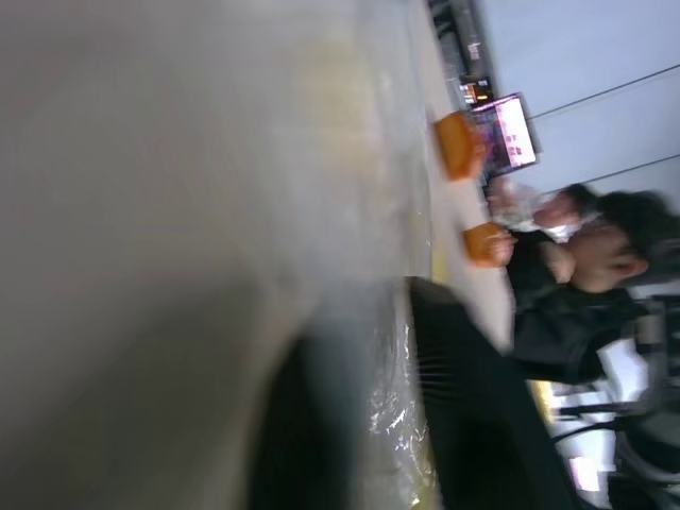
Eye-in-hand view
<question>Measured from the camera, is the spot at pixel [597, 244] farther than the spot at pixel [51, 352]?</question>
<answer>Yes</answer>
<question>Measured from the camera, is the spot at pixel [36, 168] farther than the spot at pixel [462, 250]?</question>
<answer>No</answer>
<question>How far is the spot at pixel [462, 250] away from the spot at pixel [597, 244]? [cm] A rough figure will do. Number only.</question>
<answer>74</answer>
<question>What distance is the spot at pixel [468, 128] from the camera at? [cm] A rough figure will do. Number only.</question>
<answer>45</answer>
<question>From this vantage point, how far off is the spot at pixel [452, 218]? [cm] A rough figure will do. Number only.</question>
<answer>43</answer>
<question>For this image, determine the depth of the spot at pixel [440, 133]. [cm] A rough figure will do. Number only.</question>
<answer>45</answer>
